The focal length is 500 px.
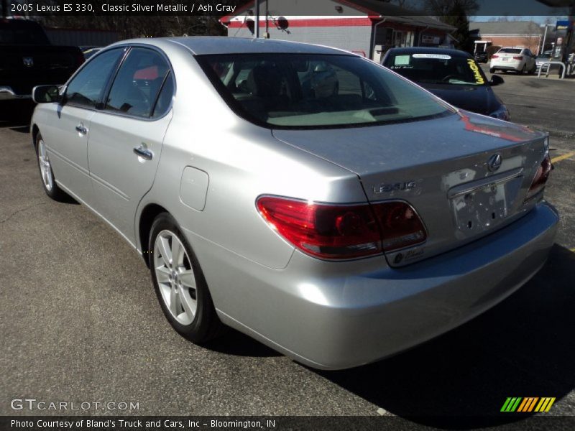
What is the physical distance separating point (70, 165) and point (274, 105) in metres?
2.17

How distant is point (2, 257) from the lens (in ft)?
12.5

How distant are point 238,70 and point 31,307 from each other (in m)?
1.93

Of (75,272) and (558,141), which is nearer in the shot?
(75,272)

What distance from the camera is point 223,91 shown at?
2553mm

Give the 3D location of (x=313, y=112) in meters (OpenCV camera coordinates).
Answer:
(0.13, -0.54, 2.62)

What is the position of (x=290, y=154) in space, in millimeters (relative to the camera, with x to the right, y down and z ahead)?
(13, -245, 2039)

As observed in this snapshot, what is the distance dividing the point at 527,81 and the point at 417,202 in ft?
90.1

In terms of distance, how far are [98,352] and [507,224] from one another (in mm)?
2203

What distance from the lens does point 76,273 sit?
3584mm

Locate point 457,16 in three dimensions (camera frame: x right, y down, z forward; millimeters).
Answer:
(17059, -19944, 50625)

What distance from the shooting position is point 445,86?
685 centimetres

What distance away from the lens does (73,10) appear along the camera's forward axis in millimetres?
42438

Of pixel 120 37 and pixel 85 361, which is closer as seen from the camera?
pixel 85 361

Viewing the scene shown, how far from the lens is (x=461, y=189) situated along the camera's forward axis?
7.00 feet

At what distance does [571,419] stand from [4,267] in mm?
3639

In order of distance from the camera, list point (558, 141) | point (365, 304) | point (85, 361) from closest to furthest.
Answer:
point (365, 304) < point (85, 361) < point (558, 141)

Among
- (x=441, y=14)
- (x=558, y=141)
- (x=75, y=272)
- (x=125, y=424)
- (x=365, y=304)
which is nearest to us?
(x=365, y=304)

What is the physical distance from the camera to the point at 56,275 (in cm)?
354

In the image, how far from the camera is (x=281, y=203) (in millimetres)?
1954

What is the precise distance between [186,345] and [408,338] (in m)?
1.28

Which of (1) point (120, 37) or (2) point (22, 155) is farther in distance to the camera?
(1) point (120, 37)

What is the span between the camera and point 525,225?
256cm
